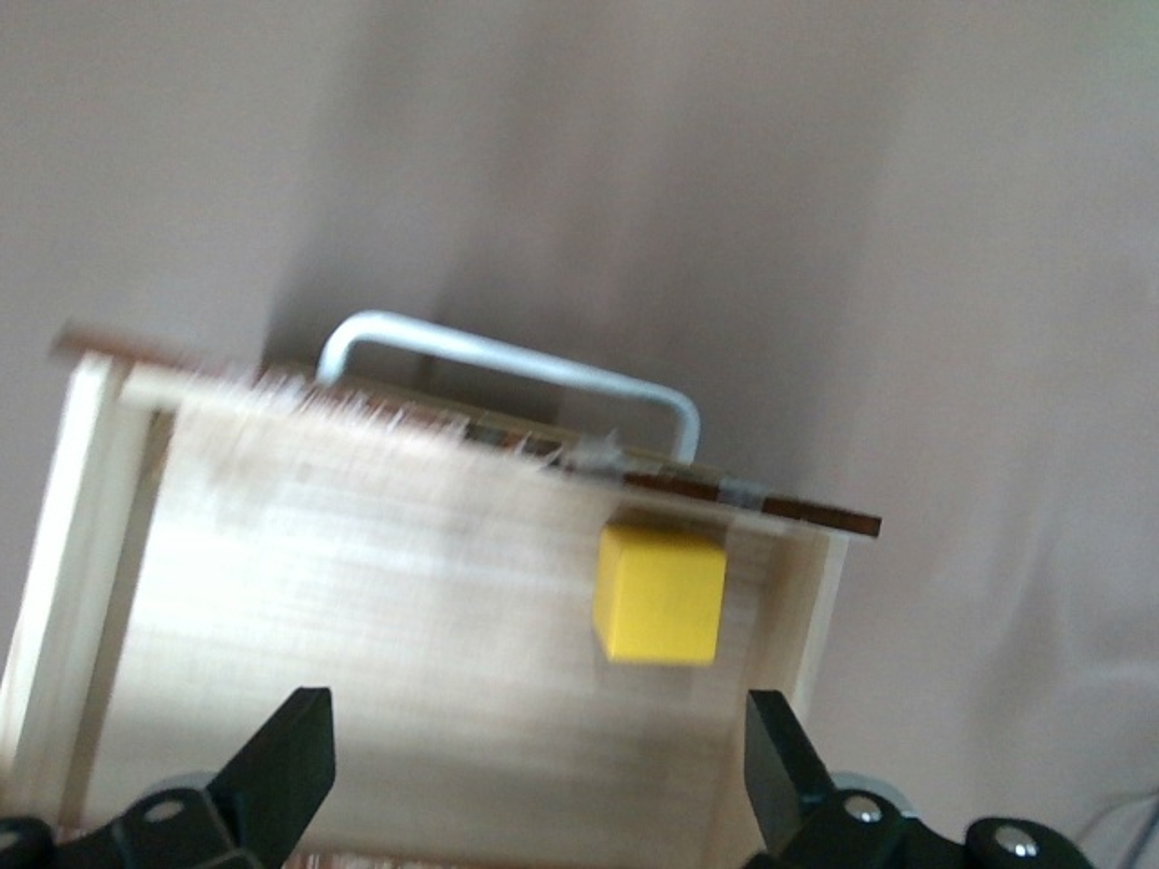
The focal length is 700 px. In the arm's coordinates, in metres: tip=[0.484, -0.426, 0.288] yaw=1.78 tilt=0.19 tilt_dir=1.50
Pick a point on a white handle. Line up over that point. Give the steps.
White handle: at (381, 326)
Spot straight below the gripper: (497, 520)
Error right in the picture ≈ -0.061 m
Error up in the picture ≈ 0.097 m
Picture right, in the arm's axes = (cos(yaw), sin(yaw)) = (cos(1.78), sin(1.78)) = (-0.208, 0.978)
Picture up, in the arm's axes = (-sin(yaw), cos(yaw)) = (-0.978, -0.208)
Move = error right × picture right + error up × picture up = -0.061 × (-0.208, 0.978) + 0.097 × (-0.978, -0.208) = (-0.082, -0.080) m
Target = tip + move = (0.484, -0.426) + (-0.082, -0.080) = (0.402, -0.506) m
Length of the move = √((-0.082)² + (-0.080)²) = 0.115 m
Already lined up (within 0.02 m)? 0.115 ≥ 0.02, so no
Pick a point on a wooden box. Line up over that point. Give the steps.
Wooden box: at (256, 534)
Spot straight below the gripper: (497, 520)
Error right in the picture ≈ -0.109 m
Error up in the picture ≈ 0.001 m
Picture right, in the arm's axes = (cos(yaw), sin(yaw)) = (cos(1.78), sin(1.78)) = (-0.208, 0.978)
Picture up, in the arm's axes = (-sin(yaw), cos(yaw)) = (-0.978, -0.208)
Move = error right × picture right + error up × picture up = -0.109 × (-0.208, 0.978) + 0.001 × (-0.978, -0.208) = (0.022, -0.107) m
Target = tip + move = (0.484, -0.426) + (0.022, -0.107) = (0.506, -0.533) m
Length of the move = √(0.022² + (-0.107)²) = 0.109 m
Already lined up (within 0.02 m)? 0.109 ≥ 0.02, so no
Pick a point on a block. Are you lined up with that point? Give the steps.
Block: at (661, 578)
Spot straight below the gripper: (497, 520)
Error right in the picture ≈ 0.071 m
Error up in the picture ≈ -0.022 m
Picture right, in the arm's axes = (cos(yaw), sin(yaw)) = (cos(1.78), sin(1.78)) = (-0.208, 0.978)
Picture up, in the arm's axes = (-sin(yaw), cos(yaw)) = (-0.978, -0.208)
Move = error right × picture right + error up × picture up = 0.071 × (-0.208, 0.978) + (-0.022) × (-0.978, -0.208) = (0.007, 0.074) m
Target = tip + move = (0.484, -0.426) + (0.007, 0.074) = (0.491, -0.352) m
Length of the move = √(0.007² + 0.074²) = 0.074 m
Lined up (within 0.02 m)? 0.074 ≥ 0.02, so no
